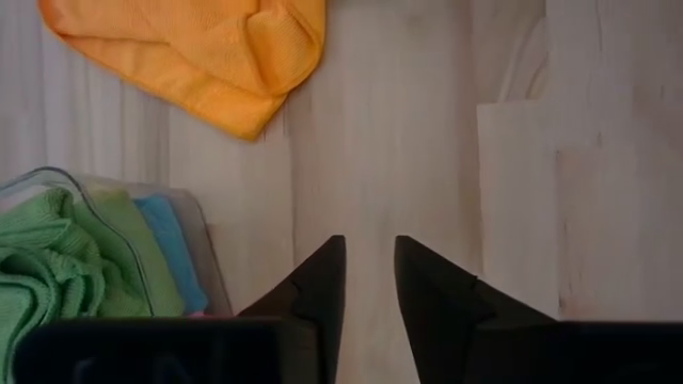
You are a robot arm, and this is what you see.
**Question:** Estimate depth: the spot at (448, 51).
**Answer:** around 9.6 inches

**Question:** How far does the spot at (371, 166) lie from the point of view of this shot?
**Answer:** around 10.1 inches

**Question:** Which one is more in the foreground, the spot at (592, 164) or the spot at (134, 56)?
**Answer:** the spot at (592, 164)

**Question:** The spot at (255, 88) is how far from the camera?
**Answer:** around 10.3 inches

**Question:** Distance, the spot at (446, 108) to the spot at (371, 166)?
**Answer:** around 2.6 inches

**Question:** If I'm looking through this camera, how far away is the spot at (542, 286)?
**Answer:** around 9.1 inches

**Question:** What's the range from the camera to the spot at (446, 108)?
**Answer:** around 9.6 inches

